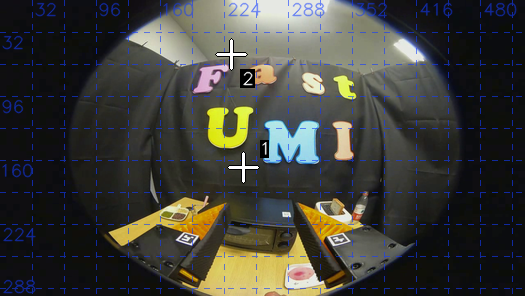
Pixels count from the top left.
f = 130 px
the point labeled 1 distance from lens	793 mm
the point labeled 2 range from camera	985 mm
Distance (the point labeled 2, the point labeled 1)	1316 mm
